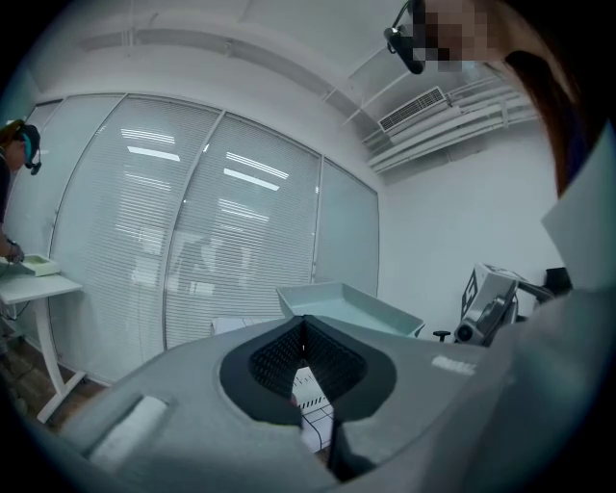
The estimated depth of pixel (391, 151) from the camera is 159.8cm.
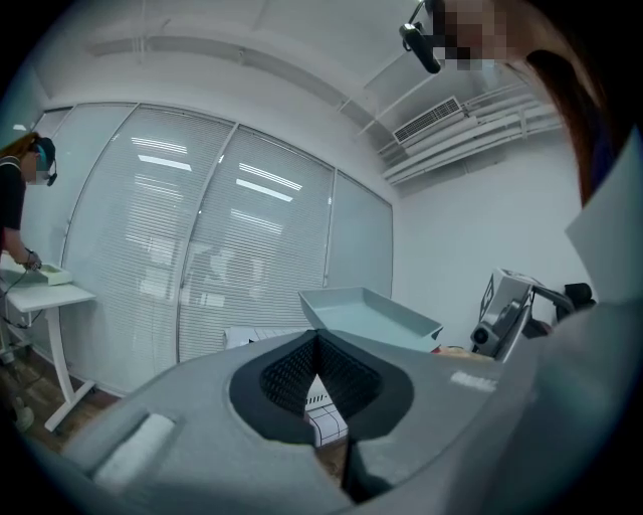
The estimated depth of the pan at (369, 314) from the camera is 28.4cm.
